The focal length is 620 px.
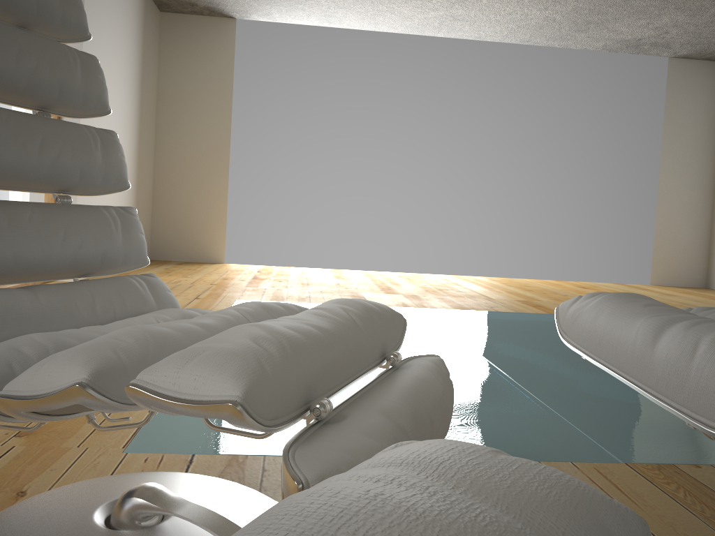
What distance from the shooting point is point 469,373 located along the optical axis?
7.21ft

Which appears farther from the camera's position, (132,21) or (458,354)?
(132,21)

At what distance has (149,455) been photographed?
1.30 meters

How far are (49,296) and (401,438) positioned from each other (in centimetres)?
57

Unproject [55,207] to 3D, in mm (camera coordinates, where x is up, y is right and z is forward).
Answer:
(69, -499, 1024)

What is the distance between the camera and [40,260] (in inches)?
38.1

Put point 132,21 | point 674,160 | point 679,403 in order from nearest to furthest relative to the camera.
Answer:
1. point 679,403
2. point 132,21
3. point 674,160

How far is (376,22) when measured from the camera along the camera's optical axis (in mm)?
6031

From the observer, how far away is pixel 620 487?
4.19 ft

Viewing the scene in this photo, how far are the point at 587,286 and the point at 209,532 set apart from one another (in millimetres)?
5797

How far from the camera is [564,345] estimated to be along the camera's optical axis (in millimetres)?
2850

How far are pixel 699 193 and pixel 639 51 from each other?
166 cm

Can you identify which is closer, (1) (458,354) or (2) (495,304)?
(1) (458,354)

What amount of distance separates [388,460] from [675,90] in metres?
7.46

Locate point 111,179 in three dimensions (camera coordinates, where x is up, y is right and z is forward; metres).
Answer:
(0.13, -0.47, 1.18)

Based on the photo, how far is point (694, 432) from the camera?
1.67 metres

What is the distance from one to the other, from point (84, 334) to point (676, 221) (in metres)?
7.03

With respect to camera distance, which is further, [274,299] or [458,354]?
[274,299]

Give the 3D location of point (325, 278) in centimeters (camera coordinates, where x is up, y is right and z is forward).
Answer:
(-25, -28, 538)

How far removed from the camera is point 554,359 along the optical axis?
8.24 ft

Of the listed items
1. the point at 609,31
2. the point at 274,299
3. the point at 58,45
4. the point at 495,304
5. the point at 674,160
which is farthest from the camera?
the point at 674,160

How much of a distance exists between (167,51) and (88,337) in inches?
231

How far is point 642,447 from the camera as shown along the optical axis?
153 centimetres
